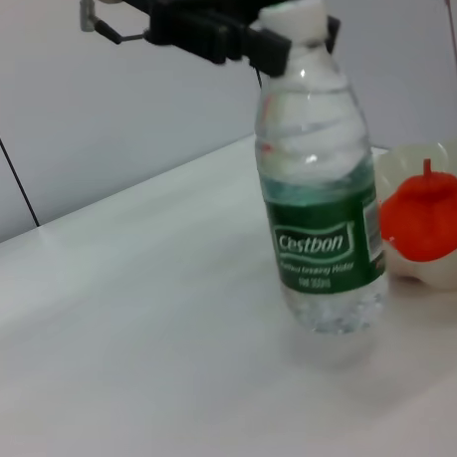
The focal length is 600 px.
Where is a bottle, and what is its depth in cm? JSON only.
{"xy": [315, 160], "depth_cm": 33.7}
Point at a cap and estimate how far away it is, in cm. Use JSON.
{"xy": [299, 19], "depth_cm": 32.4}
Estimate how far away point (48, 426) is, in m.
0.453
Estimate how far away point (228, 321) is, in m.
0.509
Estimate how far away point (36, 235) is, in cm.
86.5
